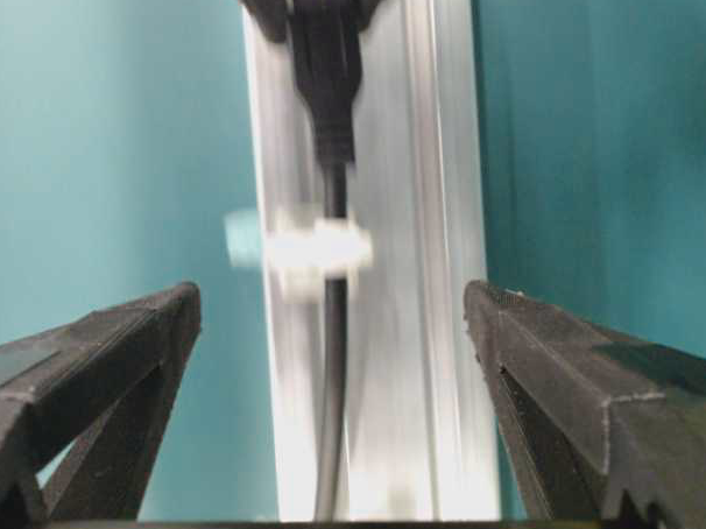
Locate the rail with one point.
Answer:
(414, 337)

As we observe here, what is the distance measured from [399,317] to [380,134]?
5.0 cm

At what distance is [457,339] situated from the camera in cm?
20.8

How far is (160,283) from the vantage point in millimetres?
229

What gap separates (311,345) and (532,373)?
10.4 centimetres

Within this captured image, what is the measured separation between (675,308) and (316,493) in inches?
4.95

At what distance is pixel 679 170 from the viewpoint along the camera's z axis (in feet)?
0.780

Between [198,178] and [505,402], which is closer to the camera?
[505,402]

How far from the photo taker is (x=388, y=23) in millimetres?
209

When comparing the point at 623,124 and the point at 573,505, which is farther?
the point at 623,124

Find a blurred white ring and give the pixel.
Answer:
(313, 252)

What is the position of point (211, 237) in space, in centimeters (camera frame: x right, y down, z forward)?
(-4.3, -0.8, 23.0)

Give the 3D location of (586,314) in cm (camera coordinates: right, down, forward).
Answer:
(7.3, 1.5, 23.6)

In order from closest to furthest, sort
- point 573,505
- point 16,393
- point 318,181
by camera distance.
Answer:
1. point 16,393
2. point 573,505
3. point 318,181

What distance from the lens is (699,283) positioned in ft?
0.784

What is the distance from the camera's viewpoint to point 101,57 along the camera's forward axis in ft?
0.741

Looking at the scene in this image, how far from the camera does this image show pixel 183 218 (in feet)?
0.751

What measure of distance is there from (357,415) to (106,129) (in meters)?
0.112

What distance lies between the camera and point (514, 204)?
0.769 feet
